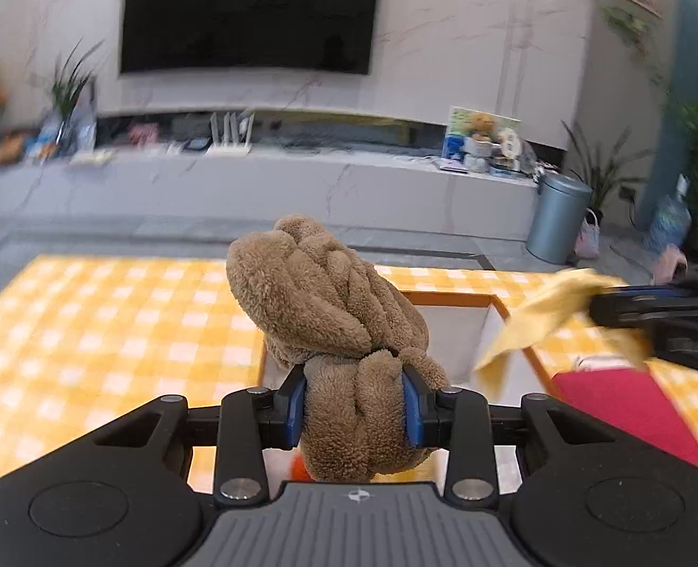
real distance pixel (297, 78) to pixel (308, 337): 5.9 ft
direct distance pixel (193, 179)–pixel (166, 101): 1.5 ft
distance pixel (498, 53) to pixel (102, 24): 6.5 ft
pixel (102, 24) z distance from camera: 4.4 ft
